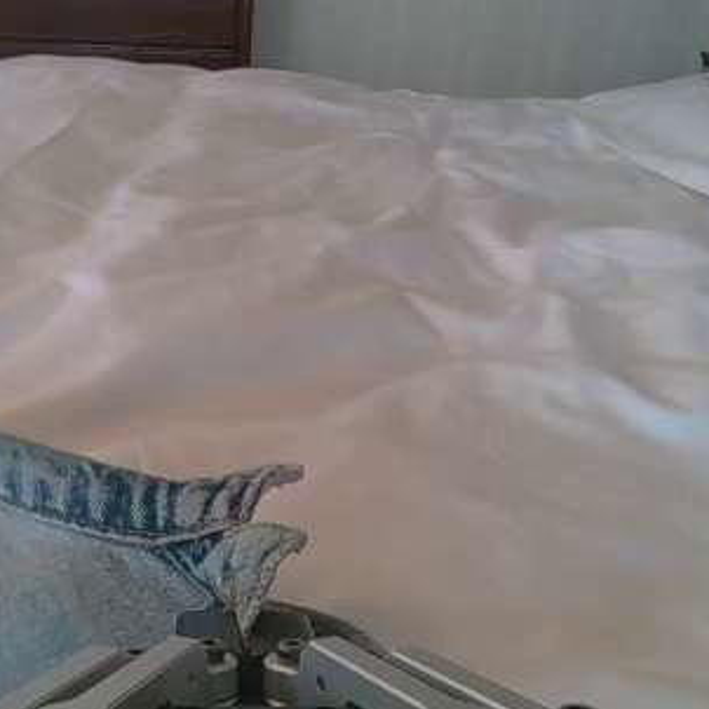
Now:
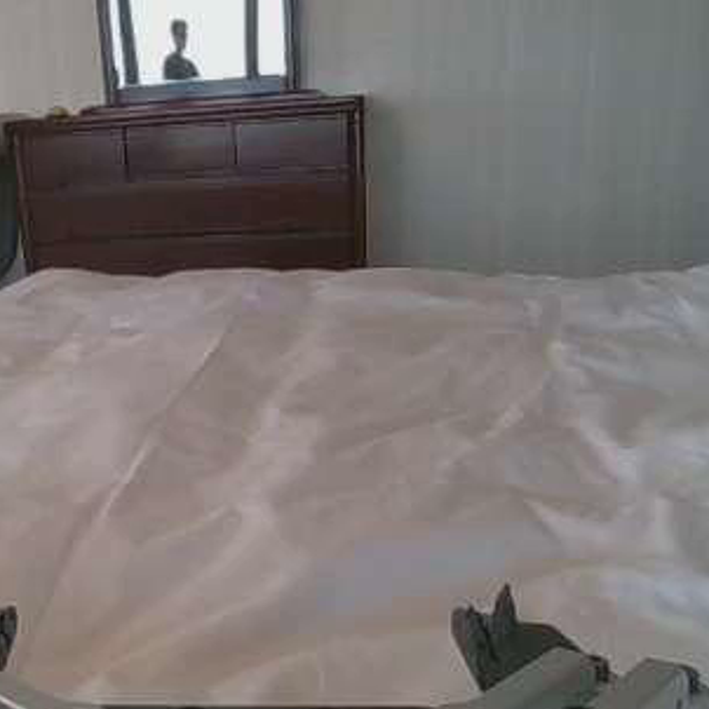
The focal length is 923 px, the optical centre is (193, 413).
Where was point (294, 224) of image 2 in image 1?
[174, 38]
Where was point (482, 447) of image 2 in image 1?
[359, 237]
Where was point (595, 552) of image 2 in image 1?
[479, 348]
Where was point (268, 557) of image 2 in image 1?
[95, 334]
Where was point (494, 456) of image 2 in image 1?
[371, 247]
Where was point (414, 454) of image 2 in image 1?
[281, 239]
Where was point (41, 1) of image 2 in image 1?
out of view
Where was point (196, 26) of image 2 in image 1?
out of view
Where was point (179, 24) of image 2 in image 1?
out of view
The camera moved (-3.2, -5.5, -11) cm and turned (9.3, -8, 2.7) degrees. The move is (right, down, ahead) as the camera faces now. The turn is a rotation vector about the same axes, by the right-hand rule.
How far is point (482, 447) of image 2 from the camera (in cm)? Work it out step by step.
Same point in image 1: (359, 237)
Lens distortion: small
Without the rotation = (359, 237) rotated by (-9.3, 8, -2.7) degrees = (487, 375)
Disparity in y = 375 - 447 = -72 px
Pixels from centre = 375 - 413 = -38 px
Depth = (focal length × move down - pixels from centre × move ahead) / disparity = (923 × (-5.5) - (-38) × (-11)) / (-72) = (-5076.5 - 418) / (-72) = -5494.5 / (-72) = 76.3 cm
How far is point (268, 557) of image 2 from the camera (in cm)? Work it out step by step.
Same point in image 1: (95, 334)
Lens distortion: small
Without the rotation = (95, 334) rotated by (-9.3, 8, -2.7) degrees = (224, 486)
Disparity in y = 486 - 557 = -71 px
Pixels from centre = 486 - 413 = 73 px
Depth = (focal length × move down - pixels from centre × move ahead) / disparity = (923 × (-5.5) - 73 × (-11)) / (-71) = (-5076.5 - (-803)) / (-71) = -4273.5 / (-71) = 60.2 cm
